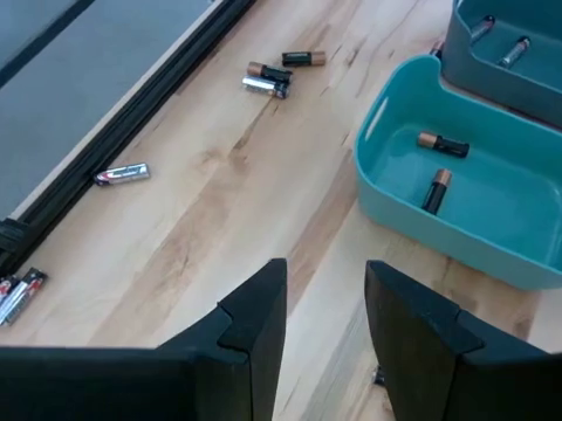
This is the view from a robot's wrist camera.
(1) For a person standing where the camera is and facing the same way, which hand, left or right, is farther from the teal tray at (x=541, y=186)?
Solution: left
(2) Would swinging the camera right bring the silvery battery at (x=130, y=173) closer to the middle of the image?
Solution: no
